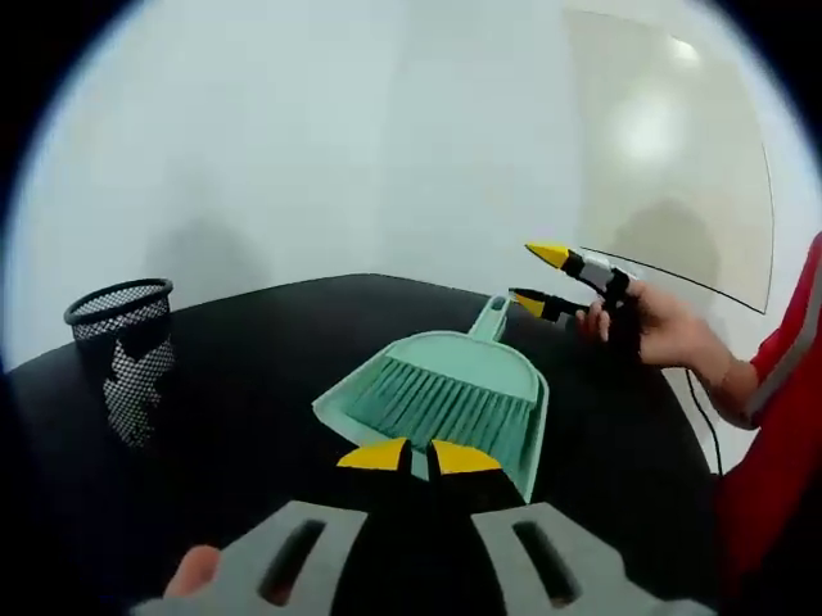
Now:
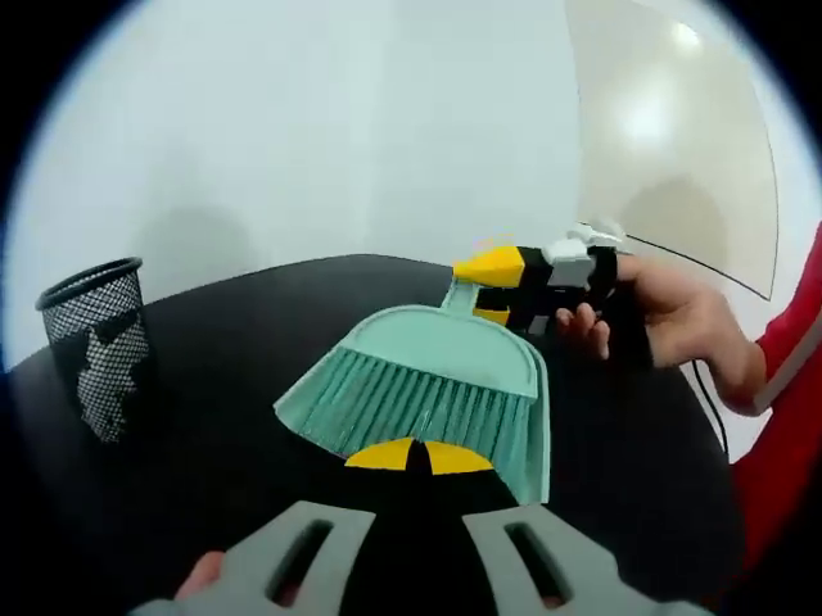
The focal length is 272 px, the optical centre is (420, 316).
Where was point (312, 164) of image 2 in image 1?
[320, 185]
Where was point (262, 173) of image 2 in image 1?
[272, 193]
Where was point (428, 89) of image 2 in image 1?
[432, 111]
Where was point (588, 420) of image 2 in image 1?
[579, 434]
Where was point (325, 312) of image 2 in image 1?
[337, 334]
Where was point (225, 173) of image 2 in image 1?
[236, 192]
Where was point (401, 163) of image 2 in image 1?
[406, 185]
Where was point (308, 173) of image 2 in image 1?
[316, 194]
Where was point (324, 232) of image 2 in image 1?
[330, 252]
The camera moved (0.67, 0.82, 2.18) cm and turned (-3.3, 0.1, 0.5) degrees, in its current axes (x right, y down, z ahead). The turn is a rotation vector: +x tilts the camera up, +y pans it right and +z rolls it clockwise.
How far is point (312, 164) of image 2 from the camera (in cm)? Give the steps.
In image 1: (320, 185)
Lens distortion: too large to triangulate
Depth by eye ≈ 49.7 cm
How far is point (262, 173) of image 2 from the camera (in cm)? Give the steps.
In image 1: (272, 193)
Lens distortion: too large to triangulate
Depth by eye ≈ 40.3 cm
